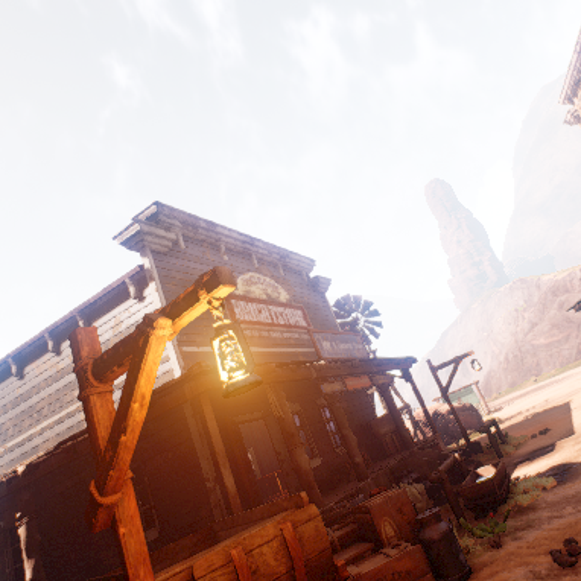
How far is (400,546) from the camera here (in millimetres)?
5843

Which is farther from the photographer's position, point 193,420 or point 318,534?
point 193,420

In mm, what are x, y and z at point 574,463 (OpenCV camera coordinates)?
(5359, 3225, 9259)

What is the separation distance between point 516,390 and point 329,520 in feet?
167

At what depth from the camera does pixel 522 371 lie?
5593cm

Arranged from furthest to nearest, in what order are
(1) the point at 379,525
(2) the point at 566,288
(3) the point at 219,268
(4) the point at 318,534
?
(2) the point at 566,288
(1) the point at 379,525
(4) the point at 318,534
(3) the point at 219,268

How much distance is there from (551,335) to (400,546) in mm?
56616

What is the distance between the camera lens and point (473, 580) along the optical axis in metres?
5.82

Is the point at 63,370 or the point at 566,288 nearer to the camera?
the point at 63,370

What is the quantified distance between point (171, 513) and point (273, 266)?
8.96 meters

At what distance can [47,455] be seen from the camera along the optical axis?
9.64 metres

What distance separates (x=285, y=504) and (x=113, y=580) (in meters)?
1.68

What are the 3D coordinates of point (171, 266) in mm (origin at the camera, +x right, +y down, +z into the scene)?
(-2957, -625, 12250)

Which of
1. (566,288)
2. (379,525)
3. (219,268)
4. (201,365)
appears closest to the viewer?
(219,268)

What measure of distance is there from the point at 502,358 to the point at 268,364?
57.9 metres

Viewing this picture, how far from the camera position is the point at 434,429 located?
17728 mm

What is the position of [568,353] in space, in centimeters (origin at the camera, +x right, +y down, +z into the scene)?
(2971, 662, 5154)

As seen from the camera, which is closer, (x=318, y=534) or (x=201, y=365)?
(x=318, y=534)

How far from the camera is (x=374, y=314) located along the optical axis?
982 inches

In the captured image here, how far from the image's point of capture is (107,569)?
11.1m

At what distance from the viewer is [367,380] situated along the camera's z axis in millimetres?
14057

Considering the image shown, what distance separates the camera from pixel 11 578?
12.5m

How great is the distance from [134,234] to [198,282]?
917 centimetres
